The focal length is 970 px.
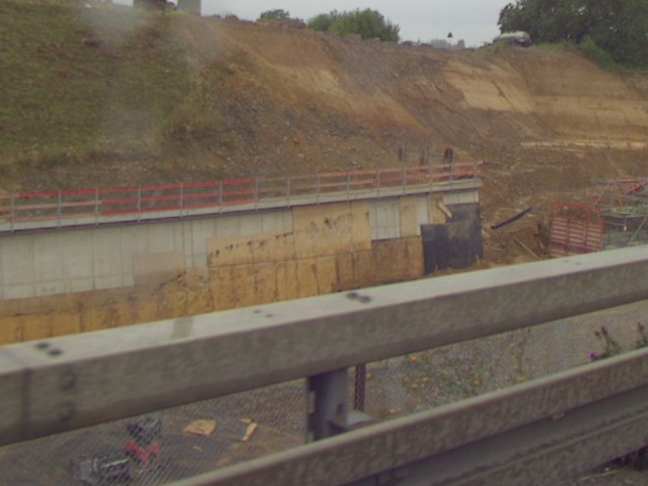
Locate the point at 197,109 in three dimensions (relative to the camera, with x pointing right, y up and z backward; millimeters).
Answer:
(-6718, 6863, -51424)

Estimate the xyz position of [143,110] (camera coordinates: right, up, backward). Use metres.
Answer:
(-9.27, 6.50, -49.61)

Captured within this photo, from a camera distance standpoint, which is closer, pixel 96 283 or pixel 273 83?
pixel 96 283

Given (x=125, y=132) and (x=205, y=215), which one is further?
(x=125, y=132)

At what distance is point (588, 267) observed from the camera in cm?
6251

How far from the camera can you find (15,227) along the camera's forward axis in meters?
38.4

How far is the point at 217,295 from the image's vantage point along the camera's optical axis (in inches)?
1754

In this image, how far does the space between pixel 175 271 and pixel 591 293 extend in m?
20.8

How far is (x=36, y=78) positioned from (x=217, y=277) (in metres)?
13.9

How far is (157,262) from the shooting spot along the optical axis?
140ft

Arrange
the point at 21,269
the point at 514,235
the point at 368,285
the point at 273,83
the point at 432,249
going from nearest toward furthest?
the point at 21,269, the point at 368,285, the point at 432,249, the point at 273,83, the point at 514,235

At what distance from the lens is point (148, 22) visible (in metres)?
57.3

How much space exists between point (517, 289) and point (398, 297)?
6.07 meters

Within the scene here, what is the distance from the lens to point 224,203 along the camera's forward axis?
44.2 m

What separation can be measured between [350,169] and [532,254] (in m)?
18.3

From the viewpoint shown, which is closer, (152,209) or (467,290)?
(152,209)

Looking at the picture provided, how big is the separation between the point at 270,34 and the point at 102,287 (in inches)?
1530

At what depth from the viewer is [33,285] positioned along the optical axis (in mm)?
39276

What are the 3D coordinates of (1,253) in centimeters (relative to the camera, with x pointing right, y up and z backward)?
(-1260, -37, -3849)

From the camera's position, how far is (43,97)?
1866 inches

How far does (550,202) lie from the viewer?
242ft

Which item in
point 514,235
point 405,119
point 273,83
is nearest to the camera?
point 273,83

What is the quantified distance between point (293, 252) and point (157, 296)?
754cm
